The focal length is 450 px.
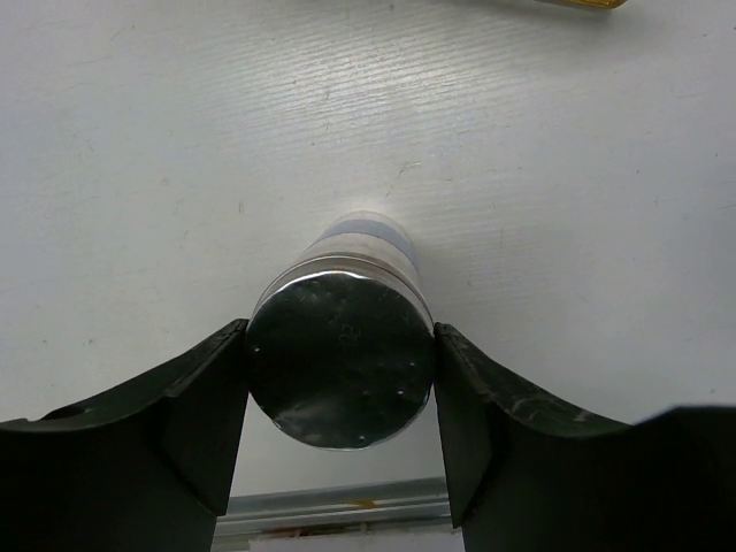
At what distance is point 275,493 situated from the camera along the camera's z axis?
32.5cm

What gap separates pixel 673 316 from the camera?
0.268 meters

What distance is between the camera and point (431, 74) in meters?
0.245

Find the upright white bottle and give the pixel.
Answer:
[374,238]

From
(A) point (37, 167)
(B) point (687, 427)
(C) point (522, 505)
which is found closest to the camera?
(B) point (687, 427)

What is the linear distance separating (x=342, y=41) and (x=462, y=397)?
0.213m

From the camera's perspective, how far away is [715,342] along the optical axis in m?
0.270

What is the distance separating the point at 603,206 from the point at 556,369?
0.339 feet

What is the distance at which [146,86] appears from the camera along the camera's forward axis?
25.8cm

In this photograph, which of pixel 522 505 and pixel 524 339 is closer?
pixel 522 505

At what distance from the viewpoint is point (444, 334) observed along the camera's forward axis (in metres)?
0.130

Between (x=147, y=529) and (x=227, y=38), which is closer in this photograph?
(x=147, y=529)

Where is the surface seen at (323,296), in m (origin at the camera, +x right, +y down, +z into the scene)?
(-0.010, 0.004, 0.123)

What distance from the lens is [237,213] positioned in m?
0.273

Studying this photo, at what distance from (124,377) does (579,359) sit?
0.985 feet

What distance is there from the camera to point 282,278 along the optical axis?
134 millimetres

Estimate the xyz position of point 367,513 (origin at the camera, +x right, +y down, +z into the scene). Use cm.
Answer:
(0.6, 16.7, 32.2)
